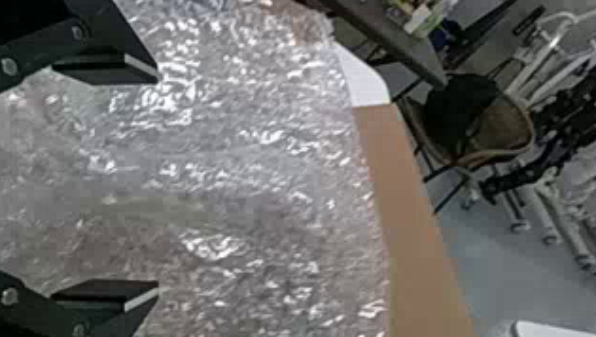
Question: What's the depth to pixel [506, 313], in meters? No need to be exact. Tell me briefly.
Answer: The distance between the lens and pixel [506, 313] is 2.41 m.

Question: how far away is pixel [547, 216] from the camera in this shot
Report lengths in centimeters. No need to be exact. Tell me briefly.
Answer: Pixel [547, 216] lies at roughly 356 cm from the camera.

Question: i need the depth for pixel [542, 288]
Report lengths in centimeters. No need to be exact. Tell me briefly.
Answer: From the lens, pixel [542, 288] is about 286 cm away.

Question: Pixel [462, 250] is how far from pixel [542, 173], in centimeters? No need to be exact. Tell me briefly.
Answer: Pixel [542, 173] and pixel [462, 250] sit about 92 cm from each other.

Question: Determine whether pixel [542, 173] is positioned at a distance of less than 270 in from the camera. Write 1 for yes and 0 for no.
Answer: 1

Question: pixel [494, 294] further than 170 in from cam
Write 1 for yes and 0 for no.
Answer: 0

